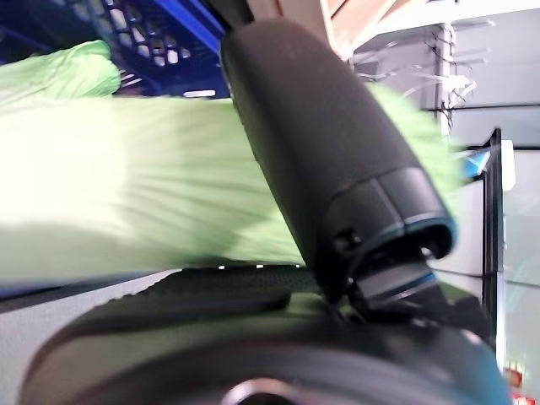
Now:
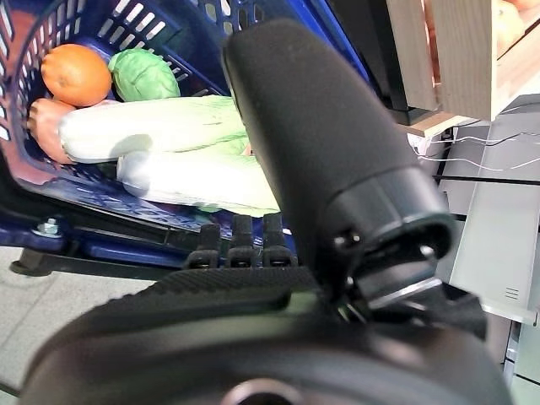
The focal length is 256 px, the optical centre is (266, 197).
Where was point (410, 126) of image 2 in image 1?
hidden
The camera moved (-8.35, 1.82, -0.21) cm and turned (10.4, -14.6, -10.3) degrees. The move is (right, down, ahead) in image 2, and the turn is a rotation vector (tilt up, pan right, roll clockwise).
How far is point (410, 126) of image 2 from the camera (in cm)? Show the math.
In image 1: hidden, so can't triangulate
Depth ~ 42.1 cm
